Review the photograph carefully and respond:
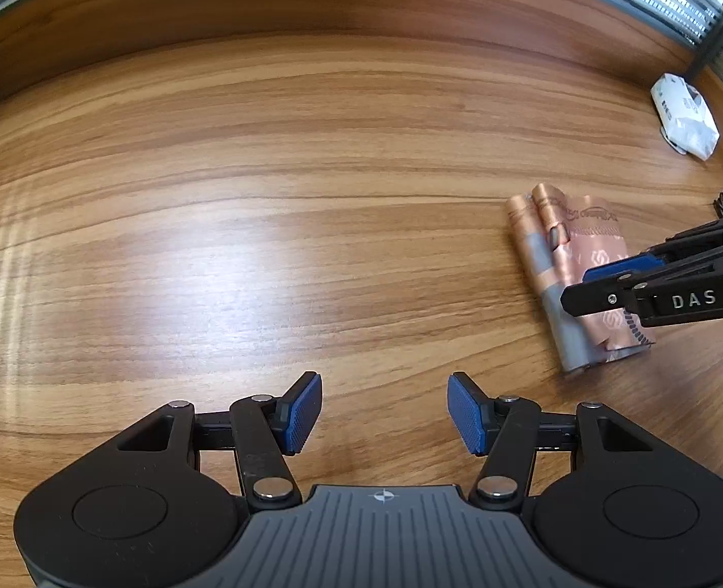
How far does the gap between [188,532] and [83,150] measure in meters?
0.357

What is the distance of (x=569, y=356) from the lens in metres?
0.227

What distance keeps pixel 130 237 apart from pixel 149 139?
10.2 cm

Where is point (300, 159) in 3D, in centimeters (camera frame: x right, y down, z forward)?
(-4.9, -10.4, 28.4)

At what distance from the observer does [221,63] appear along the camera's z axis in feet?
1.078

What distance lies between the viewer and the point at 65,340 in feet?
0.657

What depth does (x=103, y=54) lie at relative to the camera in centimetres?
31.5

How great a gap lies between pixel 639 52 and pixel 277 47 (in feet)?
1.929

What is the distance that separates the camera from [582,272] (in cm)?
24.9

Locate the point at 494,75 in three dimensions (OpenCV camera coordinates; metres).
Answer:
(0.155, -0.262, 0.383)

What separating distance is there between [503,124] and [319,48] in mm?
216

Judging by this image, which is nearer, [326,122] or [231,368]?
[231,368]

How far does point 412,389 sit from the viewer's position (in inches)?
8.80

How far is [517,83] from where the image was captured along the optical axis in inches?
15.13

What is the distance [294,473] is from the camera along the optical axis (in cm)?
19.5

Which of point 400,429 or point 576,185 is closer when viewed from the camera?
point 400,429
